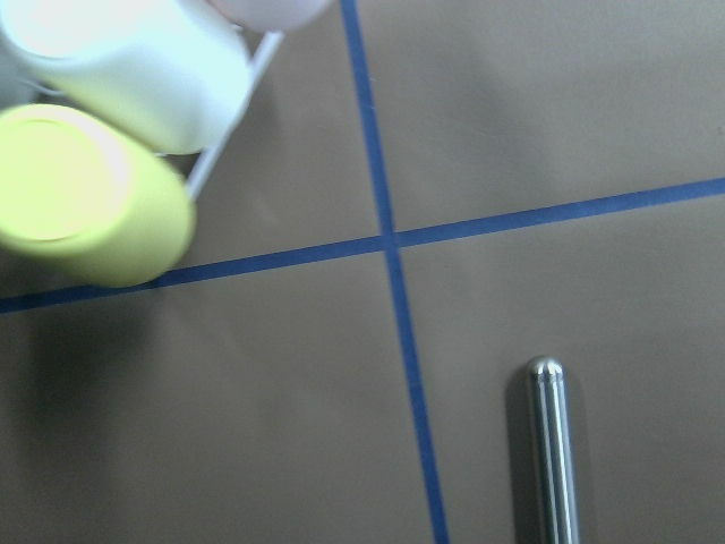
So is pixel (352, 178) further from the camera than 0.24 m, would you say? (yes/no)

yes

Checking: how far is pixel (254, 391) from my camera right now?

approximately 0.346 m

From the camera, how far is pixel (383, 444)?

approximately 0.340 m

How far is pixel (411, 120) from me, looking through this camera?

approximately 0.328 m

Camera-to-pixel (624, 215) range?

approximately 0.320 m

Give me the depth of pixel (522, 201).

approximately 0.325 m

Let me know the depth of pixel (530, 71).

approximately 0.320 m

